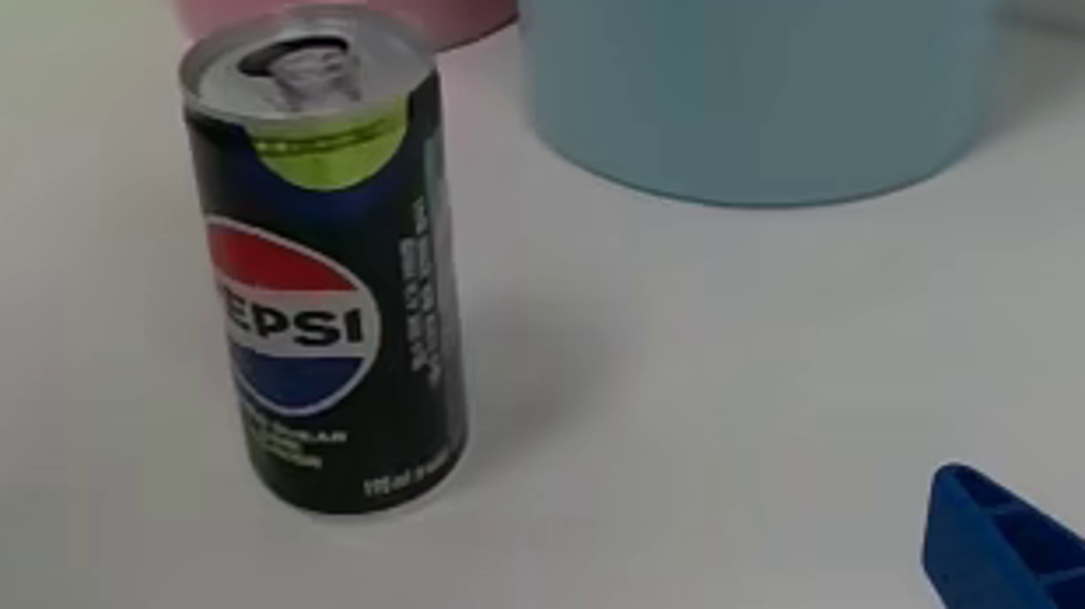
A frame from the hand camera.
true length of the can at column 320, row 173 (mm) = 112
the can at column 320, row 173 depth from viewpoint (mm) = 263
grip width for the can at column 320, row 173 (mm) = 50
